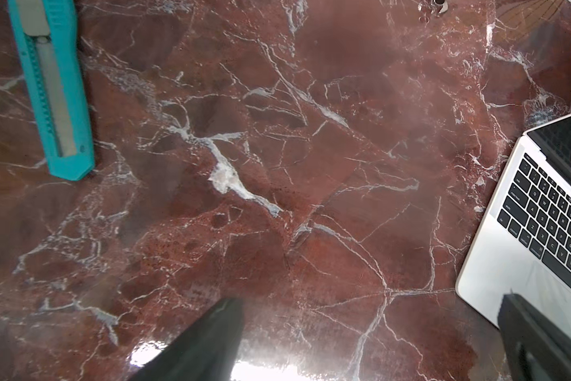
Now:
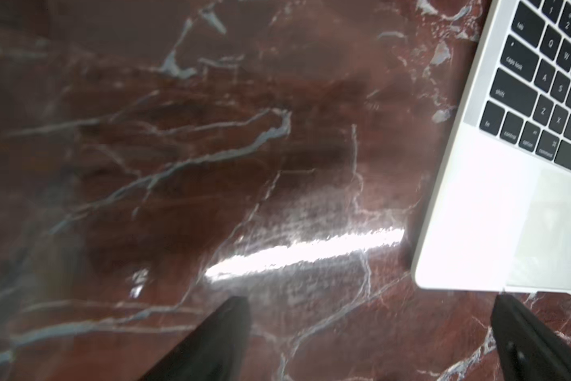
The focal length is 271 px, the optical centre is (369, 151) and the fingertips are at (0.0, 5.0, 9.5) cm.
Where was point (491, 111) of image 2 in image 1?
[503, 214]
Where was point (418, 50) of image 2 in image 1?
[471, 176]
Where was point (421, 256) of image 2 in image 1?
[462, 276]
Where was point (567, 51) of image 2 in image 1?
[545, 201]
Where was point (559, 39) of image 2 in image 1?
[539, 193]
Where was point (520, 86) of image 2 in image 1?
[519, 208]
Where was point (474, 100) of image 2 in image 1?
[495, 206]
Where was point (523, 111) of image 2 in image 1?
[521, 222]
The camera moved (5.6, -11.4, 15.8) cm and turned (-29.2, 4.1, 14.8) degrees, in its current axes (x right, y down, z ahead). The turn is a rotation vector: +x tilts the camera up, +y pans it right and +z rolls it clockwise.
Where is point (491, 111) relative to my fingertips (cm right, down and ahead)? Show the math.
Same point in image 1: (503, 214)
Lens distortion: small, but non-square pixels can throw off triangulation
Depth by eye ≈ 15.9 cm
Right of the camera ≈ 7.1 cm
Down from the camera ≈ -2.2 cm
From the fingertips = (right, down, depth) − fingertips = (7.1, -2.2, 15.9) − (0.0, 5.0, 9.5) = (7.1, -7.2, 6.4) cm
Would the fingertips close on that exact spot? no
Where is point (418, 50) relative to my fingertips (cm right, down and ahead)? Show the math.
Same point in image 1: (471, 176)
Lens distortion: small, but non-square pixels can throw off triangulation
Depth by eye ≈ 14.1 cm
Right of the camera ≈ 2.6 cm
Down from the camera ≈ -4.9 cm
From the fingertips = (right, down, depth) − fingertips = (2.6, -4.9, 14.1) − (0.0, 5.0, 9.5) = (2.6, -9.9, 4.6) cm
Would the fingertips close on that exact spot? no
